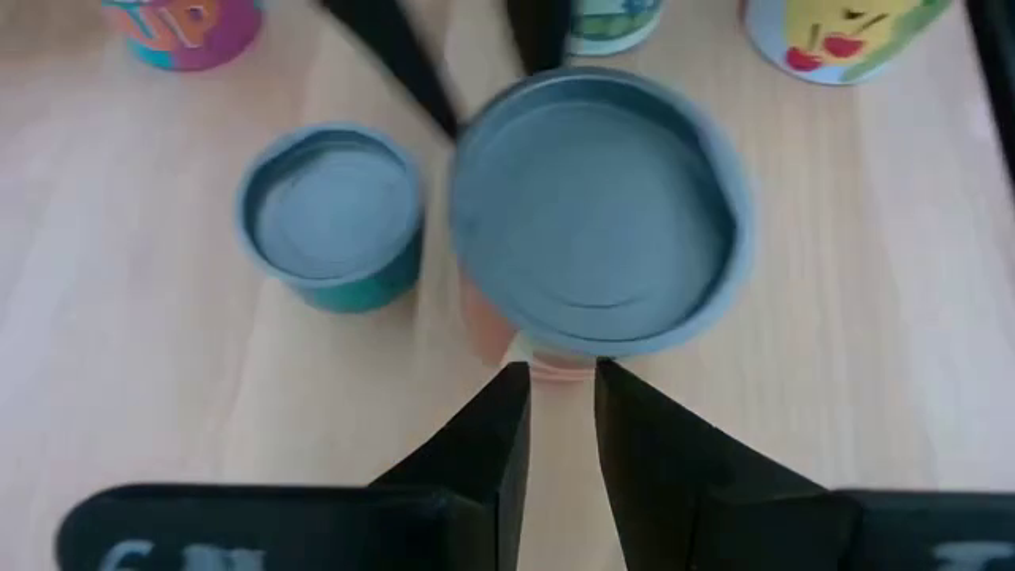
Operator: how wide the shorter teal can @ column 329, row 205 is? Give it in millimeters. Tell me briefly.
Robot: The width across the shorter teal can @ column 329, row 205 works out to 64 millimeters.
